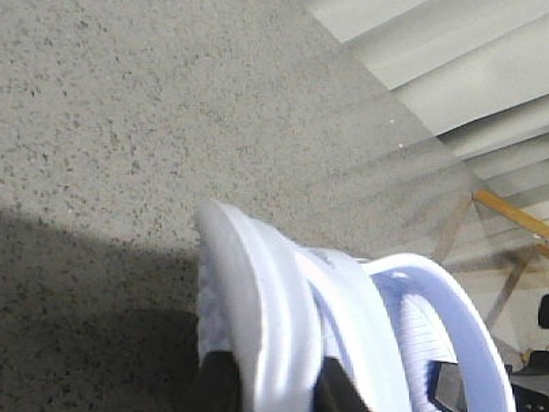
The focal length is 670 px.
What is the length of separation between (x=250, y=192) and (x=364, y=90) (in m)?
0.311

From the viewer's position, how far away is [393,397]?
16.5 cm

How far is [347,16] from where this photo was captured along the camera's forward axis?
0.604m

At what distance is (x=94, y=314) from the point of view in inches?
9.88

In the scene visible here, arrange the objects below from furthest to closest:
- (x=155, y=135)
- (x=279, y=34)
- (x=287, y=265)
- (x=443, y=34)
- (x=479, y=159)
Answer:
(x=479, y=159)
(x=443, y=34)
(x=279, y=34)
(x=155, y=135)
(x=287, y=265)

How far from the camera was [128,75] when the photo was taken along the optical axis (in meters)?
0.318

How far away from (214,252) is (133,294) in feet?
0.519

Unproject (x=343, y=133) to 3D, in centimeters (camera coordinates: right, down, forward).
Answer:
(5.8, -6.1, 56.5)

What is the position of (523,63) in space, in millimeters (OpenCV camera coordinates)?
(278, -159, 755)

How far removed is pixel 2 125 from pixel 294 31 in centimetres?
33.4

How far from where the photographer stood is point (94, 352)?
245mm

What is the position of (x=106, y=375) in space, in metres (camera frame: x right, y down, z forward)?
(-0.062, 0.063, 0.246)

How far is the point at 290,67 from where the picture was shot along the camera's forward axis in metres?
0.504

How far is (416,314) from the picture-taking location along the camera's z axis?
0.302 meters

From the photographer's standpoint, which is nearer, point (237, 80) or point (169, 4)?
point (169, 4)

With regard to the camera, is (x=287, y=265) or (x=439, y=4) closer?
(x=287, y=265)

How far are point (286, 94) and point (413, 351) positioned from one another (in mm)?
235

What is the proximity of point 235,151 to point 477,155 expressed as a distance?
652mm

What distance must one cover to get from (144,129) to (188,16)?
0.339ft

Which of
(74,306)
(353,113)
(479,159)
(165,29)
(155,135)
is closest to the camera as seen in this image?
(74,306)

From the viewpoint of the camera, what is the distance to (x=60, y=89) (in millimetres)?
273

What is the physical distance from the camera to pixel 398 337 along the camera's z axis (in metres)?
0.301

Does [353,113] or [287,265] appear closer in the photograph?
[287,265]
